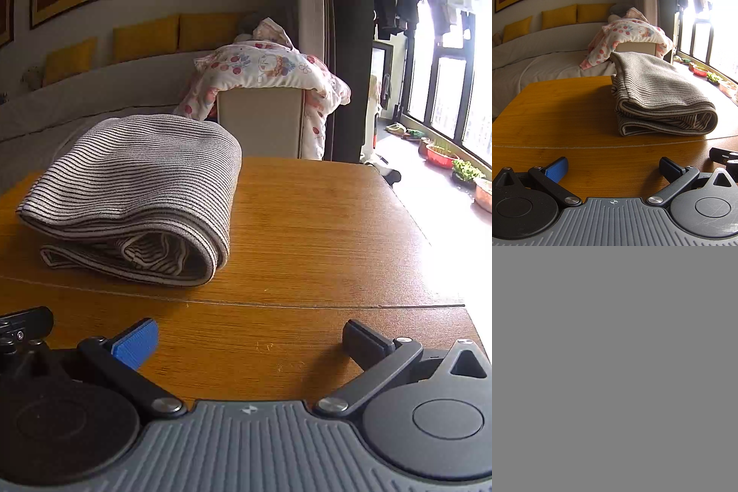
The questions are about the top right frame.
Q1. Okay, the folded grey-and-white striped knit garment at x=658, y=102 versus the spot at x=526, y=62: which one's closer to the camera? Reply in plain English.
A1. The folded grey-and-white striped knit garment at x=658, y=102 is in front.

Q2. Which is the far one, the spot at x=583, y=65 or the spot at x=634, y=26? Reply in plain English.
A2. The spot at x=583, y=65, I'd say.

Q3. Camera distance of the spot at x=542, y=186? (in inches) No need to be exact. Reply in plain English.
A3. Approximately 3 inches.

